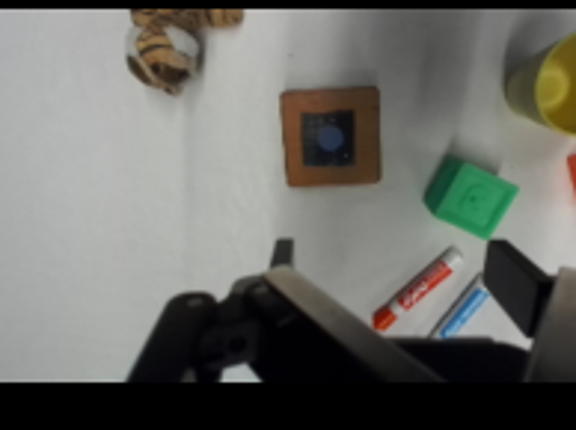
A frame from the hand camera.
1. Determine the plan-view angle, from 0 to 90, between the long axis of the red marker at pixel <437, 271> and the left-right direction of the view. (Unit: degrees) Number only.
48
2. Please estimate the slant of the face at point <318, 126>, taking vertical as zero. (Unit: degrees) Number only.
89
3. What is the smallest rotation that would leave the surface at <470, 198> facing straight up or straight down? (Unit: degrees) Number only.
2
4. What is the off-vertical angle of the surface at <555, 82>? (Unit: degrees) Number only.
84
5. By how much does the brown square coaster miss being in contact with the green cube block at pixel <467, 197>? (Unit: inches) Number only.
2
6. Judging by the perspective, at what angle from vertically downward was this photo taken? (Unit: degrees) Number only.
18
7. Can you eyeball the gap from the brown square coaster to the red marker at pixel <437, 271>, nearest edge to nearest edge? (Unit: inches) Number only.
4
